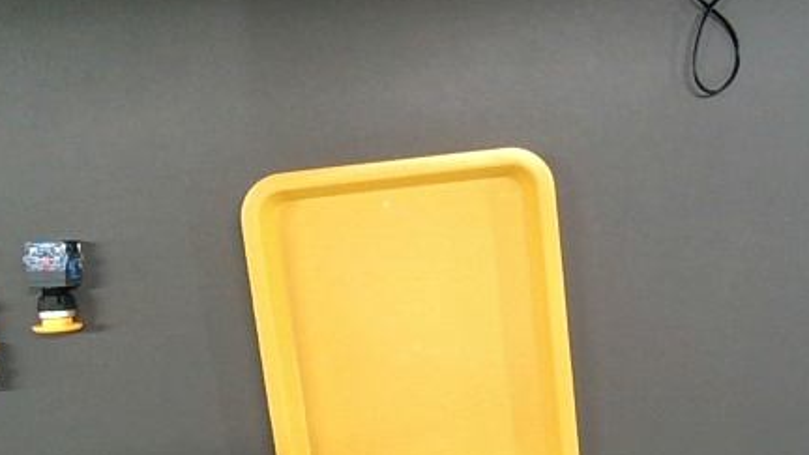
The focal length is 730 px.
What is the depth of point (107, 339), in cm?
64.7
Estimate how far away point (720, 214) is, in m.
0.65
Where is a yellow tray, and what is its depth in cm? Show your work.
Location: (409, 343)
Opposite edges: (263, 366), (568, 330)
Span in pixels = √((568 - 263)² + (366 - 330)²) = 307 px
Real span ≈ 26.6 cm
Distance from the camera = focal length × real span / span in pixels = 730 × 26.6 / 307 = 63.3 cm
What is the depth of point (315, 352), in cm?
65.1
